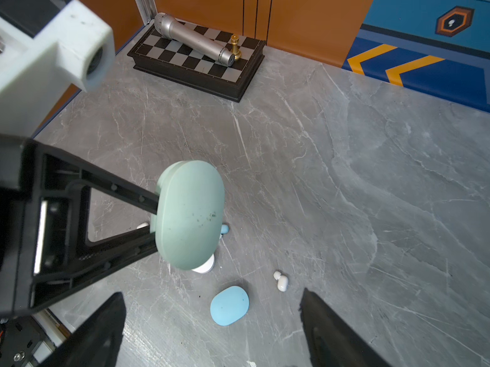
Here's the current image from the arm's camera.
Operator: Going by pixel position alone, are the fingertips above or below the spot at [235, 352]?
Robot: Above.
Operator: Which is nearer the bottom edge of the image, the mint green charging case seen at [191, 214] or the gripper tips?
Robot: The gripper tips.
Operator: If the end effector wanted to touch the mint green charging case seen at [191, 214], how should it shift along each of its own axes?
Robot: 1.3 cm left, 2.1 cm up and 3.5 cm forward.
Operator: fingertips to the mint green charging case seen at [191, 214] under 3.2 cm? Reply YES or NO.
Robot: NO.
